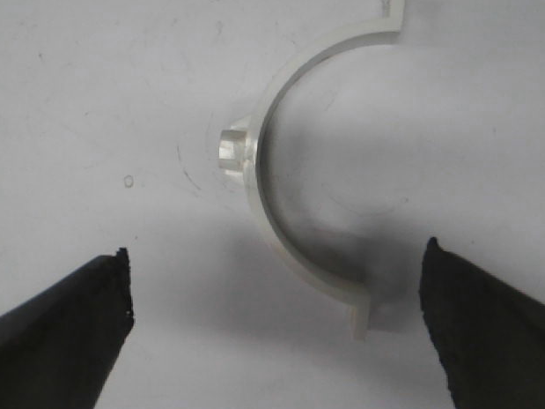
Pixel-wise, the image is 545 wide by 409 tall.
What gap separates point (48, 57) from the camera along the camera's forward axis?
21.1 cm

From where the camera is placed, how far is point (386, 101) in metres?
0.199

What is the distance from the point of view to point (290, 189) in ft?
0.674

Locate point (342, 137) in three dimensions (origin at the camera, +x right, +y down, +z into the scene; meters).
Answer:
(0.033, -0.032, 0.202)

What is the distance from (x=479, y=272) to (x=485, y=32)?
148 millimetres

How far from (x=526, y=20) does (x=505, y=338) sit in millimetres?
171

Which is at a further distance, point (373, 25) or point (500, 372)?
point (373, 25)

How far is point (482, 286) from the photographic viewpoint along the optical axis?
85 mm

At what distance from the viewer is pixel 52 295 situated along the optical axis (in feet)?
0.264

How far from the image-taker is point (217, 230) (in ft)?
0.688

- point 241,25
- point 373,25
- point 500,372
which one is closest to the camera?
point 500,372

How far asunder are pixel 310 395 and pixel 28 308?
0.166 metres

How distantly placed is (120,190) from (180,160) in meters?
0.033

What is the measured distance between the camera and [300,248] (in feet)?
0.681

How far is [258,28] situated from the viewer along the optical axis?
0.660 feet

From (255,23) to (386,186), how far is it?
9.9 centimetres

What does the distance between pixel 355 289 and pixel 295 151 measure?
69 millimetres

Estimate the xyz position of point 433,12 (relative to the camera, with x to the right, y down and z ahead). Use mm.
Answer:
(74, -87, 194)

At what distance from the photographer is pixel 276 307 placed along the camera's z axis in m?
0.210

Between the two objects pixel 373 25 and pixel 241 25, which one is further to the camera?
pixel 241 25

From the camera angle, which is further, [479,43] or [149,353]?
[149,353]

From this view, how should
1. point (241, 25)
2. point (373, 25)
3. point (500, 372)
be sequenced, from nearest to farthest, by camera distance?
point (500, 372) → point (373, 25) → point (241, 25)

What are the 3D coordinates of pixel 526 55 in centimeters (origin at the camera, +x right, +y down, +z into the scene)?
(11.4, -6.7, 19.2)
